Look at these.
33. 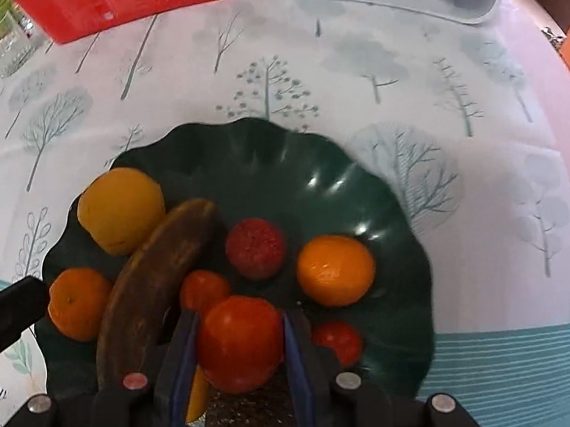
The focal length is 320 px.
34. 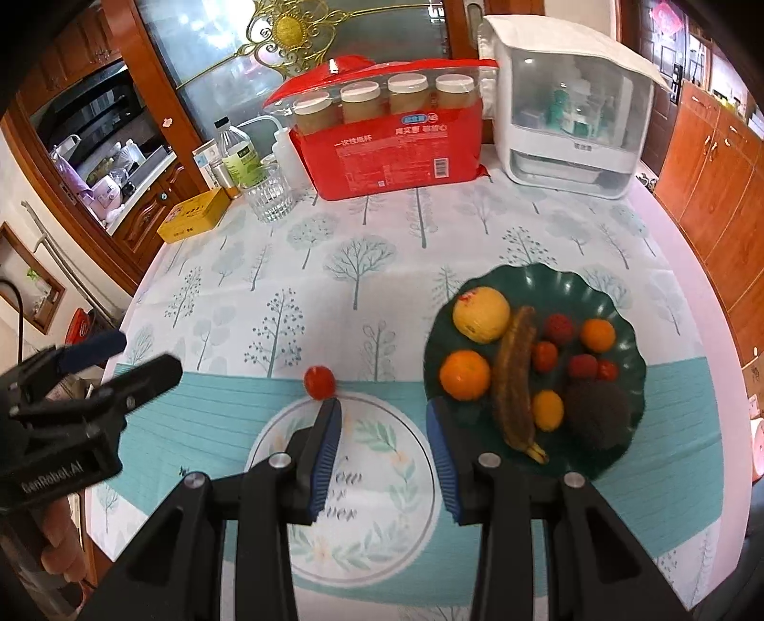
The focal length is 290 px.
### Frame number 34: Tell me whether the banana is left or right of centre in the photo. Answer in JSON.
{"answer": "right"}

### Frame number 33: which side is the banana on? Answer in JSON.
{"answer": "left"}

